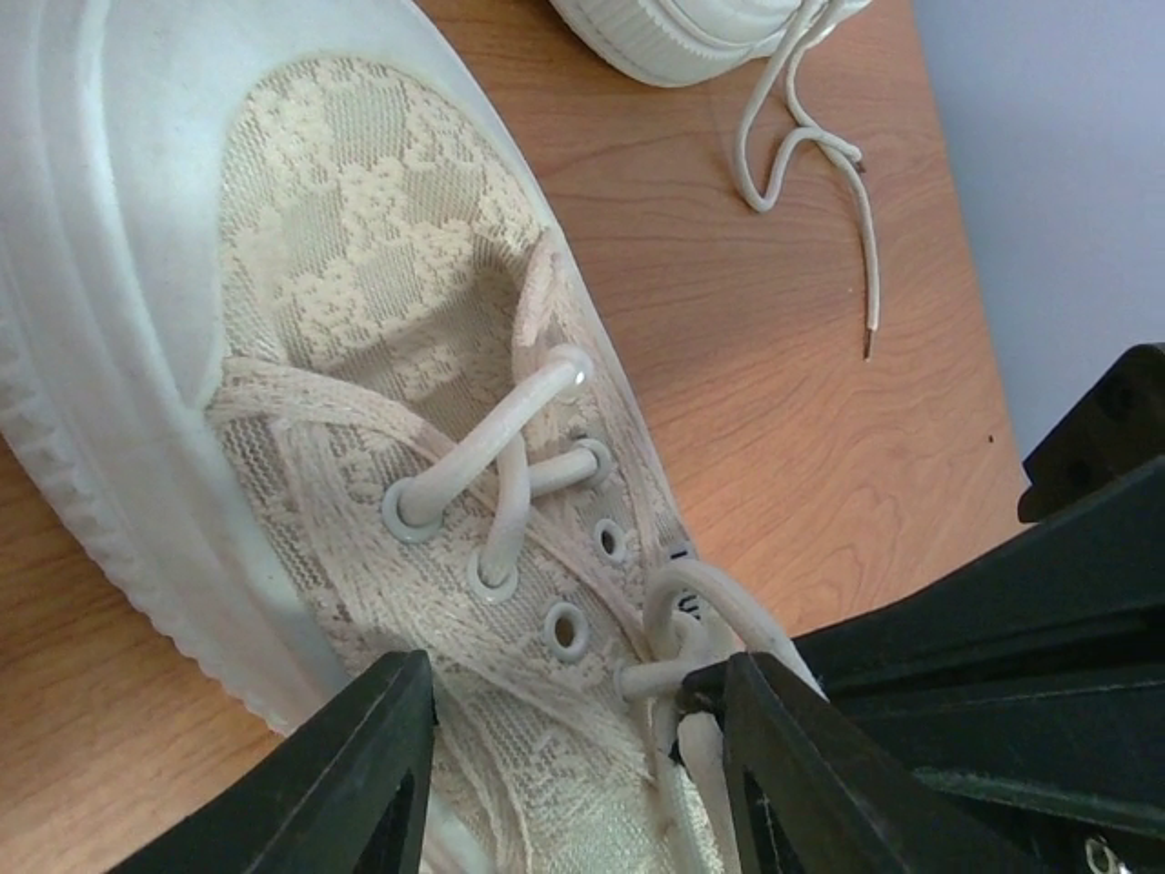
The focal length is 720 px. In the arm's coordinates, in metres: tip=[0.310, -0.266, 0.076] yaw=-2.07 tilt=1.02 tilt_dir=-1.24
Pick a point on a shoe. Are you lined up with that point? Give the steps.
Shoe: pixel (317, 396)
Spot straight below the gripper: (544, 693)
Offset right in the image: about -0.035 m
Offset up in the image: about 0.037 m
Image right, in the arm's axes = (cos(yaw), sin(yaw)) = (cos(-2.07), sin(-2.07)) = (-0.479, -0.878)
Image up, in the arm's axes = (-sin(yaw), cos(yaw)) = (0.878, -0.479)
Move = offset right * image right + offset up * image up = -0.035 * (-0.479, -0.878) + 0.037 * (0.878, -0.479) = (0.049, 0.013) m
New position = tip + move = (0.310, -0.266) + (0.049, 0.013) = (0.359, -0.253) m
Length of the move = sqrt(0.049^2 + 0.013^2) = 0.051 m
Lined up (within 0.02 m)? 0.051 >= 0.02, so no
